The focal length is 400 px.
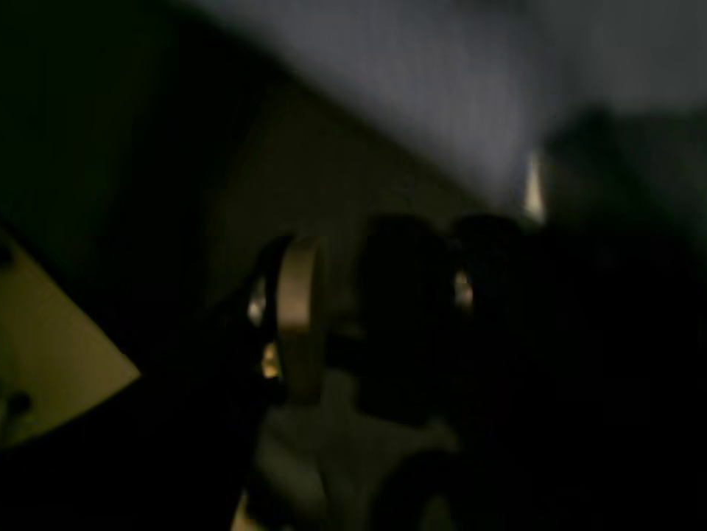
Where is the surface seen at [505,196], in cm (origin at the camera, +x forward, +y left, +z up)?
(12.6, -4.8, 2.2)

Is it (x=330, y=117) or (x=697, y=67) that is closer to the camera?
(x=697, y=67)

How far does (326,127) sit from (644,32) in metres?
0.103

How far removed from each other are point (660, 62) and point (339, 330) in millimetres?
130

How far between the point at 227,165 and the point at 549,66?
12.6 cm

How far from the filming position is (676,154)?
10.7 cm

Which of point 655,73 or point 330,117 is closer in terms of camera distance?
point 655,73

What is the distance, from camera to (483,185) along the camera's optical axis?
0.425ft

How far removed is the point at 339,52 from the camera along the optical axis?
151 mm

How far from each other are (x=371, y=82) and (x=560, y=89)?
6.3cm

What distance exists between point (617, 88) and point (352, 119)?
0.084 metres

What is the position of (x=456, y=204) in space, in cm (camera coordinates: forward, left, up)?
(13.4, -3.5, 2.0)

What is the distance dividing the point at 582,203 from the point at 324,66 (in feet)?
0.340

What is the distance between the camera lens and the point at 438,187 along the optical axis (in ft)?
0.448

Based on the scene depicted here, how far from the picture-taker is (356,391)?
5.93 inches

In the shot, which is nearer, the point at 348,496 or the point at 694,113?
the point at 694,113

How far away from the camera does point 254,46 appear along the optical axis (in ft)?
0.546

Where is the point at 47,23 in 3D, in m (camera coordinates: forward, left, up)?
(0.221, 0.164, 0.130)

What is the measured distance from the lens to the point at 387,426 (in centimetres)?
14.5

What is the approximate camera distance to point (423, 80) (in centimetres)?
13.7

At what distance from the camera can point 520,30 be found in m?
0.124
